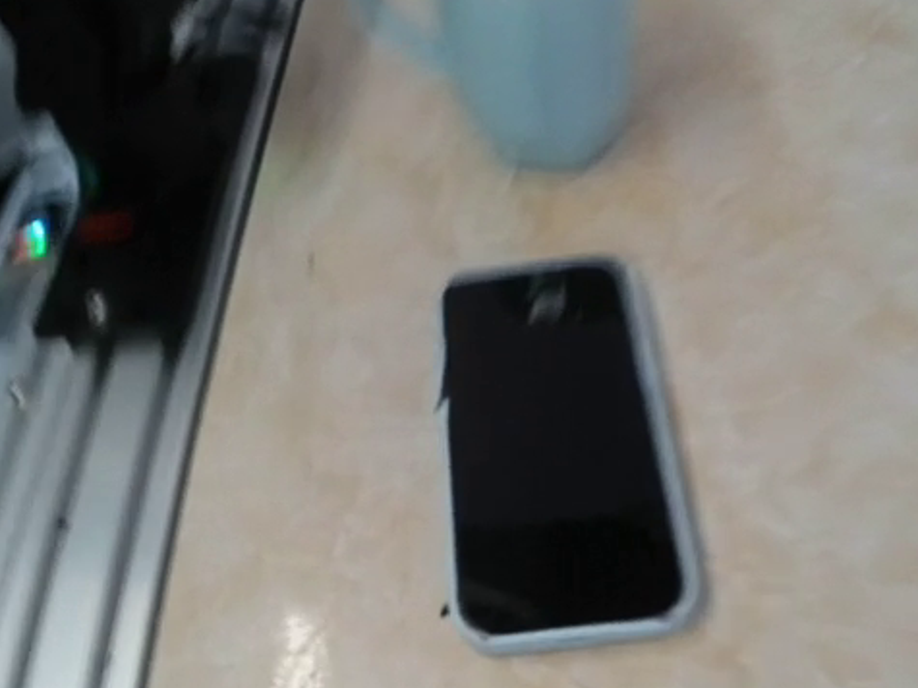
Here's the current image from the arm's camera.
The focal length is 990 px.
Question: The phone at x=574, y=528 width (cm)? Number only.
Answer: 7.5

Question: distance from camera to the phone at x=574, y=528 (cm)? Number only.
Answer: 30.9

